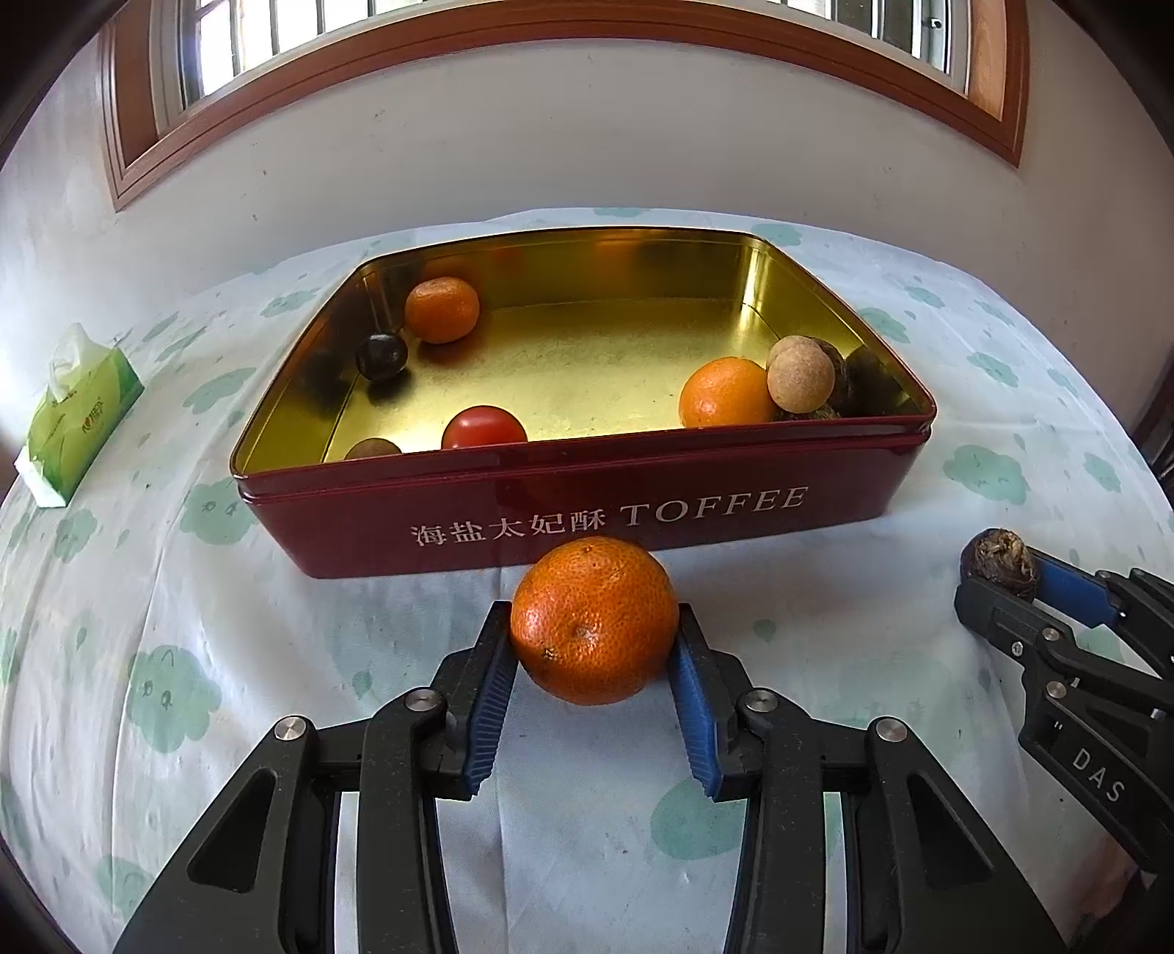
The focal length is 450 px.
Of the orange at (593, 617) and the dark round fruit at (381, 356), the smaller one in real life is the dark round fruit.
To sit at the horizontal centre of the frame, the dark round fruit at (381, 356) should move right.
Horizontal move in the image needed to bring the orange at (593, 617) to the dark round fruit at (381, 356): left.
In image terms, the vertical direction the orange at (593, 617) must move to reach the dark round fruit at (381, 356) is up.
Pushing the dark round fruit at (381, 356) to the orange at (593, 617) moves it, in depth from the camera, closer
